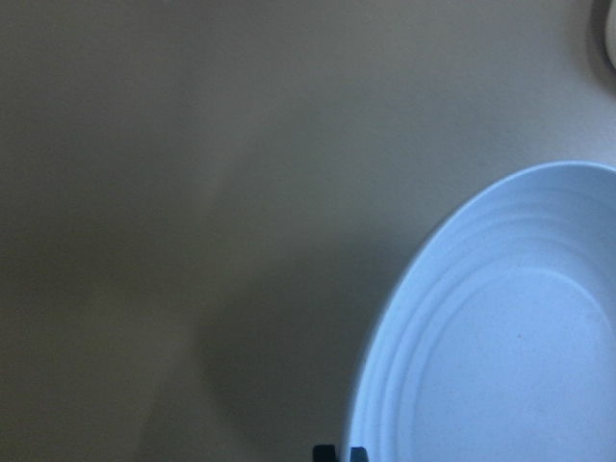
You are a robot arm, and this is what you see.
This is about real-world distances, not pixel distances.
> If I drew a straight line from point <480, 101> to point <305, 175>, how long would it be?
11.7 cm
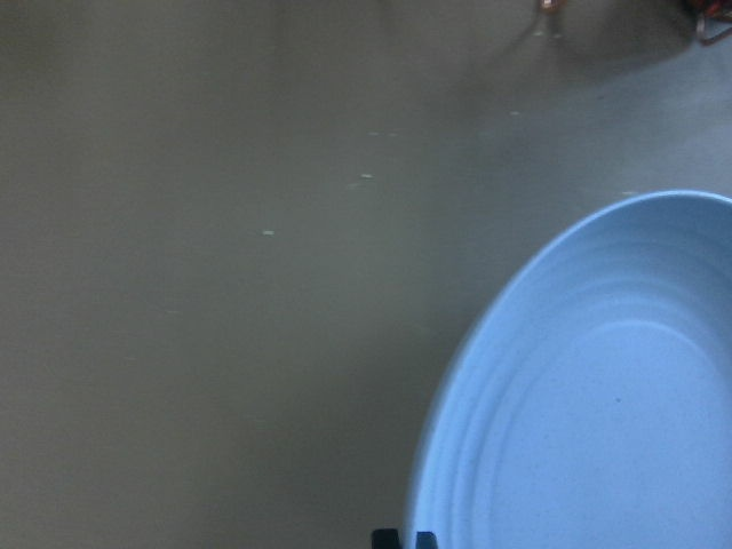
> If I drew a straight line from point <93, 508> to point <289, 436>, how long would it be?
7.9 cm
